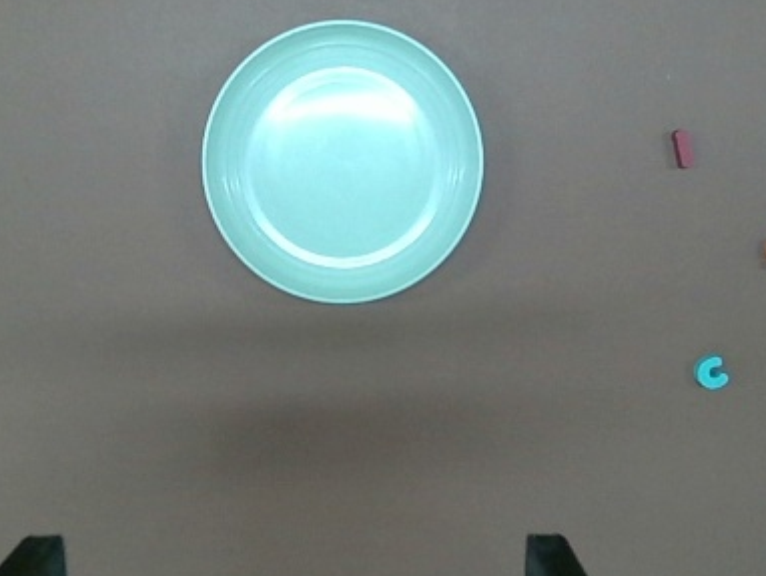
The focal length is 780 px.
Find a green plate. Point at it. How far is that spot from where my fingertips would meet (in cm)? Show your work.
Where the fingertips would meet: pixel (298, 551), depth ≈ 16.4 cm
Green plate: pixel (343, 147), depth ≈ 56.4 cm
Forward = object depth − fingertip depth = 56.4 − 16.4 = 40.0 cm
Right of the fingertips ≈ 0.8 cm
Down from the fingertips ≈ -14.2 cm
Distance = √(forward² + right² + down²) = √(40.0² + 0.8² + (-14.2)²) = 42.5 cm
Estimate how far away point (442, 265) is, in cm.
58.1
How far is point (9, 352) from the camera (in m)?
0.588
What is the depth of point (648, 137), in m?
0.570
